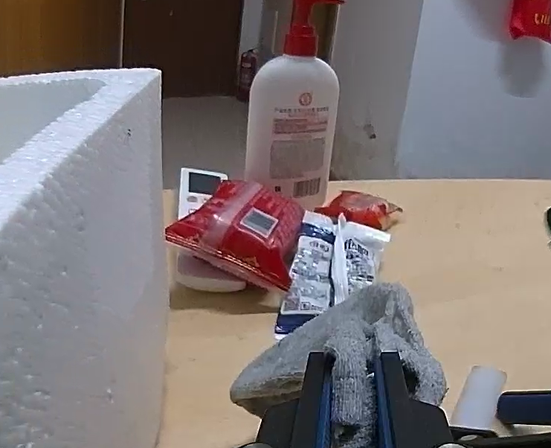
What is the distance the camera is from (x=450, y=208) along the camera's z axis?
46.6 cm

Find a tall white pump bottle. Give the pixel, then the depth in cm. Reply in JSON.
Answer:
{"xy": [291, 132], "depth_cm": 38.0}

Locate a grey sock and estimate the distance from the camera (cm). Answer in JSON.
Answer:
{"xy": [349, 362], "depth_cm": 11.9}

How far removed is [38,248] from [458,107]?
1769mm

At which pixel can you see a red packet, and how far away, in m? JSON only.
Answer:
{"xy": [237, 228], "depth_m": 0.295}

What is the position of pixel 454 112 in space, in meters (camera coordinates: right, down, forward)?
(0.676, -0.437, 1.630)

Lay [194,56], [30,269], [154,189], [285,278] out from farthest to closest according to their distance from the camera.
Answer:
[194,56] > [285,278] > [154,189] > [30,269]

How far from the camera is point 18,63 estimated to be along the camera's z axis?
1290mm

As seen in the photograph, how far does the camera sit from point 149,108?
174mm

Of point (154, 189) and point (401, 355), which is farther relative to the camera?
point (154, 189)

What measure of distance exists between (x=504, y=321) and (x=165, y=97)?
3.96m

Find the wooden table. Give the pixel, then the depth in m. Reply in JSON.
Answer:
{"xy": [497, 251], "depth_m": 0.393}

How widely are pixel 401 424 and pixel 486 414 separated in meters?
0.17

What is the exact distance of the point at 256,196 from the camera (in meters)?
0.35

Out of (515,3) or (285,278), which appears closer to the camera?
(285,278)

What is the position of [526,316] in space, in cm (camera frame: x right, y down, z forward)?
(18.9, 7.0, 30.5)

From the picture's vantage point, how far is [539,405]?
7.63 inches

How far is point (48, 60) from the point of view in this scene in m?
1.39

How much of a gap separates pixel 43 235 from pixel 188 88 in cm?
407.1

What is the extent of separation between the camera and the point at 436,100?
158.8cm

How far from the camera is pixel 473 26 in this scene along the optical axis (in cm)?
146.6
